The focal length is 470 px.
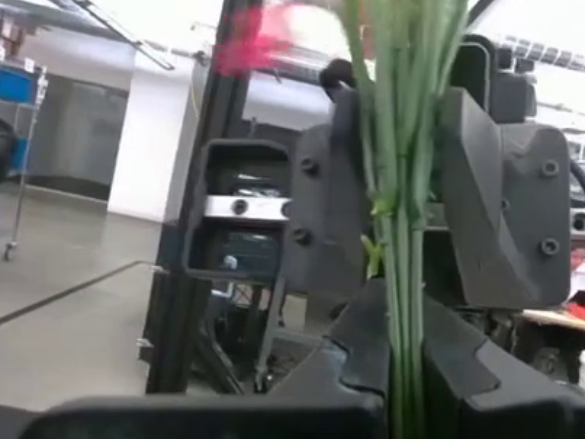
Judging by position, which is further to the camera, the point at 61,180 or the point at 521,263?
the point at 61,180

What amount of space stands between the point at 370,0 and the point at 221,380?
48.8 centimetres

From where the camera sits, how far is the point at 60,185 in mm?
5189

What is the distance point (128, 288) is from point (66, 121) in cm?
203.4

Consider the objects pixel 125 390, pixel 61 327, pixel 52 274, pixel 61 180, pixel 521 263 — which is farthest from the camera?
pixel 61 180

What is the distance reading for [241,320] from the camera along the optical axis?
2840 millimetres

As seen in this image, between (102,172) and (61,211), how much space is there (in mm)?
858

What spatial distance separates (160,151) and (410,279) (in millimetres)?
5380

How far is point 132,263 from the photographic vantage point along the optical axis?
472.8 centimetres

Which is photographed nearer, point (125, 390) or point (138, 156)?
point (125, 390)

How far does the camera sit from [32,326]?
9.781 feet

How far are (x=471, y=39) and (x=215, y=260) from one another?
13.9 cm

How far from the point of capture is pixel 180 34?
4.76 meters

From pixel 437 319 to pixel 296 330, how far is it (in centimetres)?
277.5

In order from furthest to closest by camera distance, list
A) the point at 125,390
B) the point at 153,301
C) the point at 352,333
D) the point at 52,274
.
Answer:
the point at 52,274
the point at 153,301
the point at 125,390
the point at 352,333

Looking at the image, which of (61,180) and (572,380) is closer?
(572,380)

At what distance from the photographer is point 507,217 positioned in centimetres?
14.0

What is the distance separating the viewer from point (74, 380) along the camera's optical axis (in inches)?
96.10

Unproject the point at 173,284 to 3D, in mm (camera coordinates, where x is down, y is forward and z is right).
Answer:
(68, 507, -123)

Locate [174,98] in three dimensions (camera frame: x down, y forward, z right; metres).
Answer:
(-1.290, 5.121, -1.232)

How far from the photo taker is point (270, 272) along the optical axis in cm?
18.8

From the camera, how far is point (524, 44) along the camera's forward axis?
146.68 inches

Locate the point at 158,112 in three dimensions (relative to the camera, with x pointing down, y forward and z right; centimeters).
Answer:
(-113.4, 513.3, -140.0)
